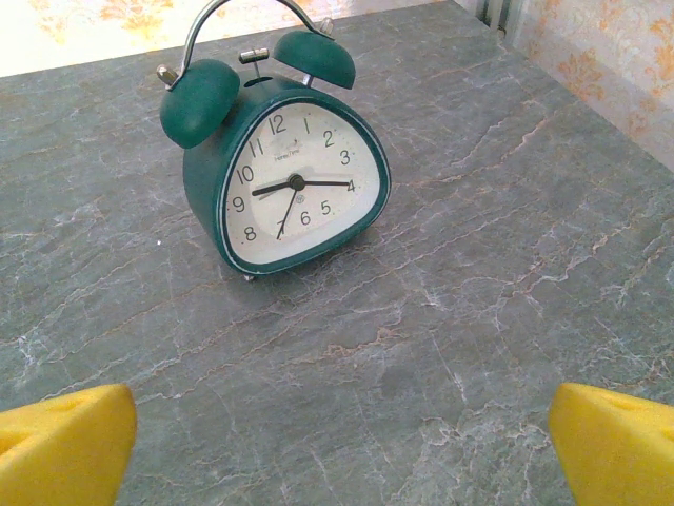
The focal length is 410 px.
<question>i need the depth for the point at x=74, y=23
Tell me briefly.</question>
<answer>Estimated at 35.4 centimeters.</answer>
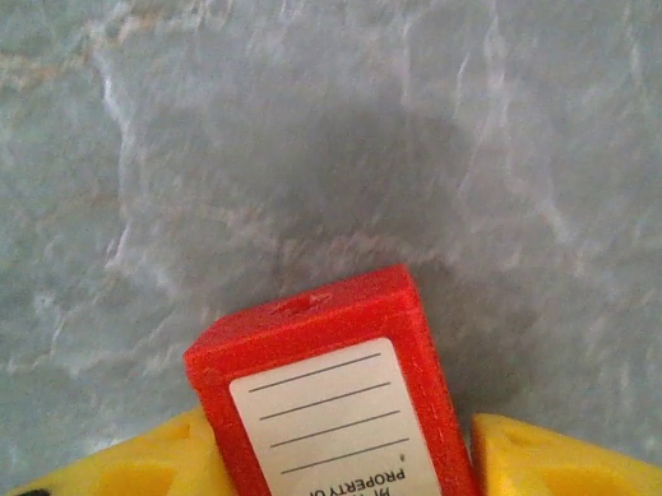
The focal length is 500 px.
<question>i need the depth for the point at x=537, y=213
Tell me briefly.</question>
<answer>Estimated at 9.1 centimeters.</answer>
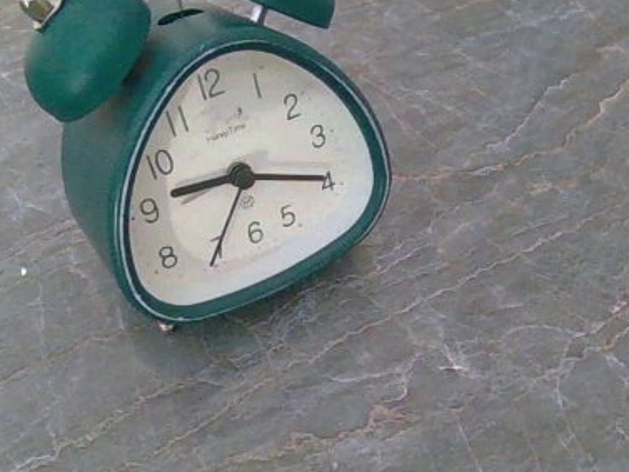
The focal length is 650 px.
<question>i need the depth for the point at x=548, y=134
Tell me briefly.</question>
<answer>Estimated at 26.1 centimeters.</answer>
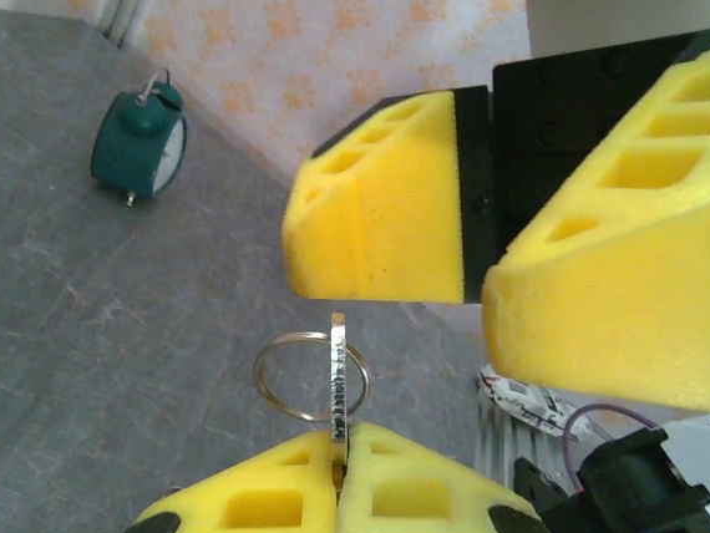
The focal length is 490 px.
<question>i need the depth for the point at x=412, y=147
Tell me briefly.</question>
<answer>Estimated at 11.5 centimeters.</answer>
